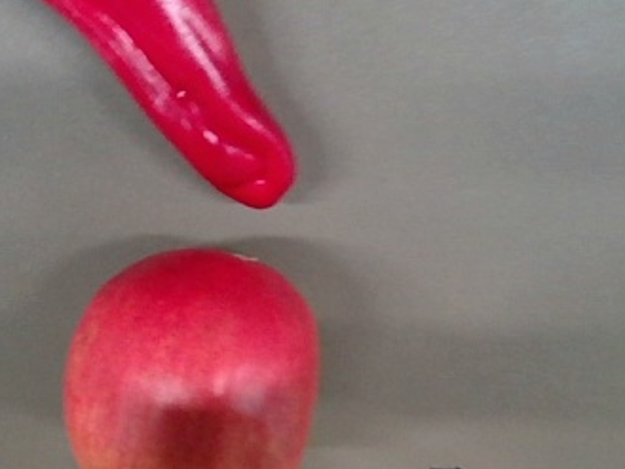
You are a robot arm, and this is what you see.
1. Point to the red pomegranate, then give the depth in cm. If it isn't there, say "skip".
(192, 386), 19.4 centimetres
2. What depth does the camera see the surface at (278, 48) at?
The camera is separated from the surface at (278, 48) by 22.5 centimetres.
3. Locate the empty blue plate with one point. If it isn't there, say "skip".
skip
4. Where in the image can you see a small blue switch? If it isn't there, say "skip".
skip
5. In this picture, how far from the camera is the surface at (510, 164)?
In camera coordinates, the surface at (510, 164) has a depth of 23.7 centimetres.
